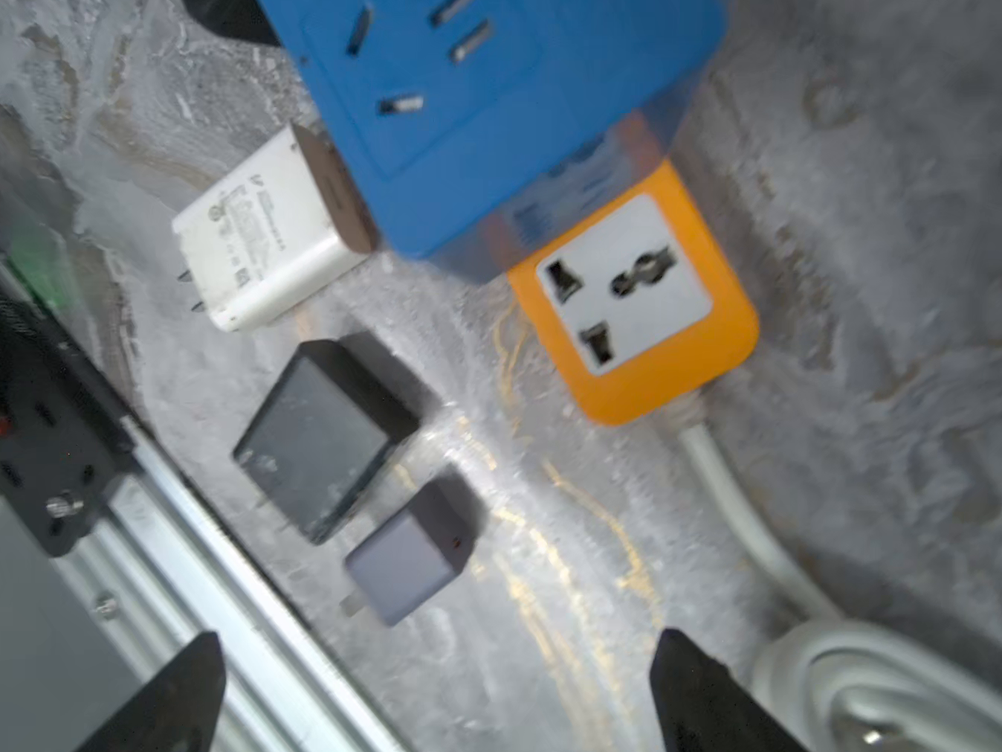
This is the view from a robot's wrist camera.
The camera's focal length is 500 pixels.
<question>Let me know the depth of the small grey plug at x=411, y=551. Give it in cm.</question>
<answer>16.4 centimeters</answer>
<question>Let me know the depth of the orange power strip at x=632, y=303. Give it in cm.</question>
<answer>13.1 centimeters</answer>
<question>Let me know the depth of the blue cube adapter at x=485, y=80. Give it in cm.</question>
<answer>8.1 centimeters</answer>
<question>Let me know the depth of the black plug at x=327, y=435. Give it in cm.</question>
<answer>17.0 centimeters</answer>
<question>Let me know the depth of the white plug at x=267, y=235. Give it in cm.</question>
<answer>17.0 centimeters</answer>
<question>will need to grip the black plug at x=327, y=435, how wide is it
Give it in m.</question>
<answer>0.047 meters</answer>
